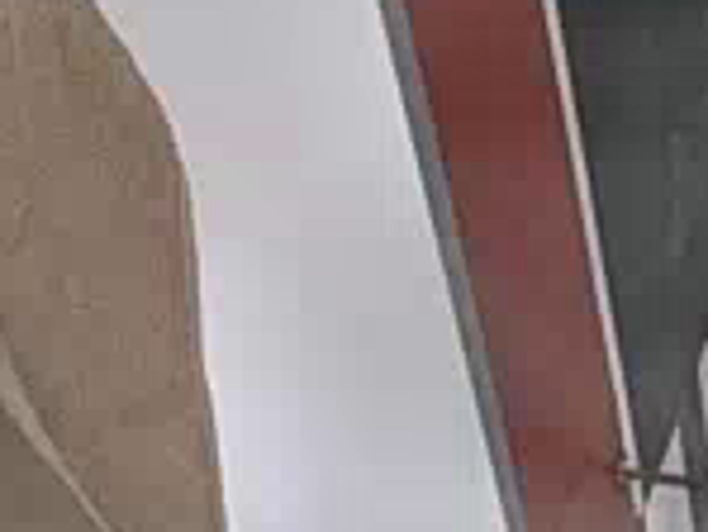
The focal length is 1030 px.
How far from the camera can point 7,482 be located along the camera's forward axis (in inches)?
14.86

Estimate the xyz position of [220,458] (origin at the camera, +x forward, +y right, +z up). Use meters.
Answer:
(0.494, -0.065, -0.091)

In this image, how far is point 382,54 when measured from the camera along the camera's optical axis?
0.634 meters

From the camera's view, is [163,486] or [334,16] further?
[334,16]

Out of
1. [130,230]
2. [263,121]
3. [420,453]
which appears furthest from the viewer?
[420,453]

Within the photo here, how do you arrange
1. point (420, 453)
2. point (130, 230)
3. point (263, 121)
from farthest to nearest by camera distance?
point (420, 453) → point (263, 121) → point (130, 230)

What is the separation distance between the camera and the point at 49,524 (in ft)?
1.296

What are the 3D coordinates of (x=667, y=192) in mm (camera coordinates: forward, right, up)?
(4343, 1262, 309)

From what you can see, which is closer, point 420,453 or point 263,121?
point 263,121

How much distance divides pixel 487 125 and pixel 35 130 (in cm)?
247.5

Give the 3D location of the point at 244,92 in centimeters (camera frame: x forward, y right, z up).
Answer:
(51.5, -5.6, 8.8)

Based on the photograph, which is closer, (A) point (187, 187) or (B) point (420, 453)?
(A) point (187, 187)

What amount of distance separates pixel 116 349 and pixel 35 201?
0.250 ft

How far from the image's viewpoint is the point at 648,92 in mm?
4124

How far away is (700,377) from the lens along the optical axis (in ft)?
15.761

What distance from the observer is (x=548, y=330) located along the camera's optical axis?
321.6 cm

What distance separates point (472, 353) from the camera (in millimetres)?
2735

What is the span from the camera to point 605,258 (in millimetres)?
3695

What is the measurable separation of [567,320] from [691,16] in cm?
202.3

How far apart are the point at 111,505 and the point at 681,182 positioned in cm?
438.3

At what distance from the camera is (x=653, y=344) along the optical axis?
13.725 ft

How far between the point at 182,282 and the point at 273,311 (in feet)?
0.288

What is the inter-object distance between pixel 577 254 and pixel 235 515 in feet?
9.902
